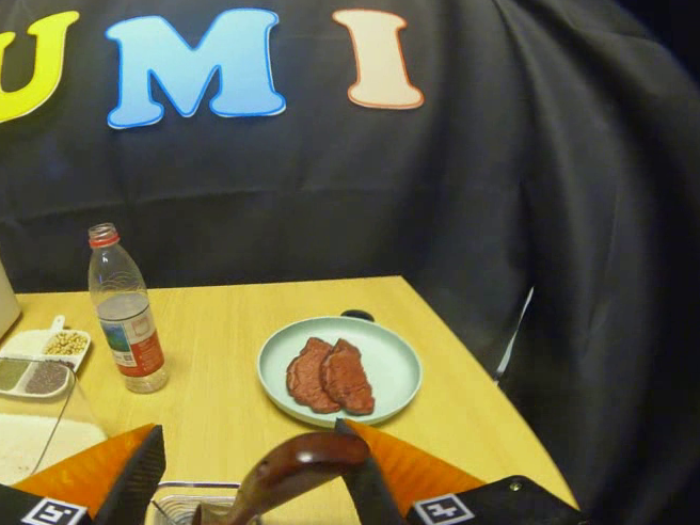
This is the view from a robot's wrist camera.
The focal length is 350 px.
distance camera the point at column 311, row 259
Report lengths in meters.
0.704 meters
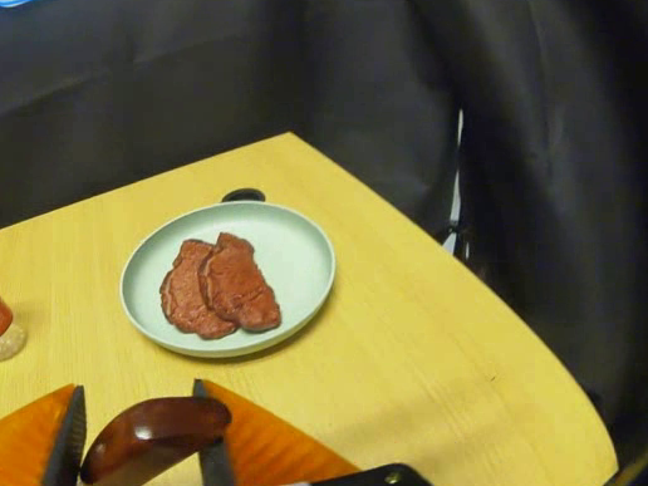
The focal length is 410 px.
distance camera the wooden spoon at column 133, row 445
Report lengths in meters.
0.084 meters
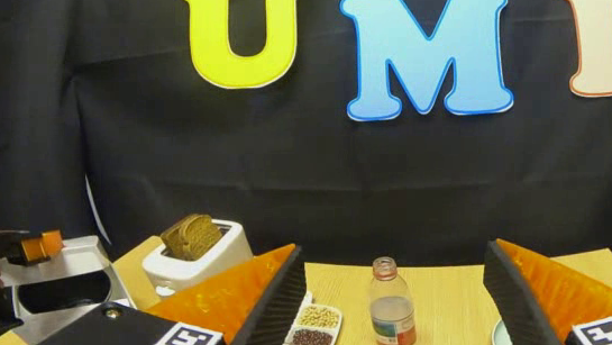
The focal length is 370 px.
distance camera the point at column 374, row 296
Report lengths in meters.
0.440 meters
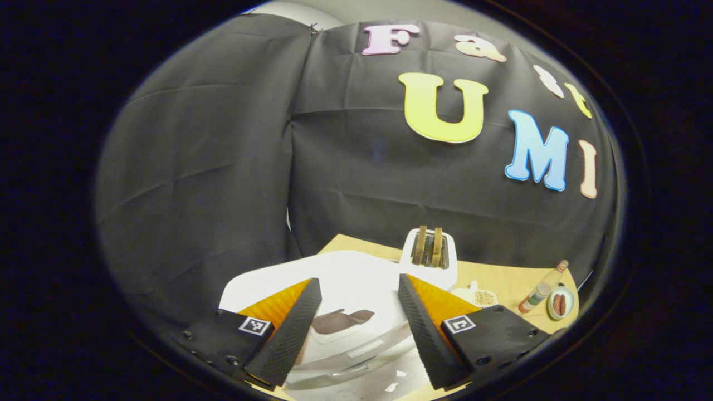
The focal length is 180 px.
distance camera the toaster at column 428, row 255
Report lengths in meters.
0.374 meters
